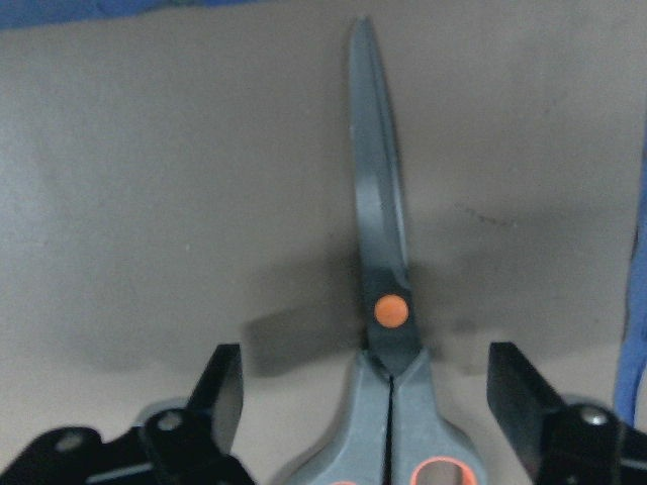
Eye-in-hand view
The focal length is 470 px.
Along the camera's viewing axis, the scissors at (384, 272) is 144 millimetres out.
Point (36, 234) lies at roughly 139 millimetres from the camera.
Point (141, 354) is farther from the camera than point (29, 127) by 24 millimetres.
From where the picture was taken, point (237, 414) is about 138 millimetres away.
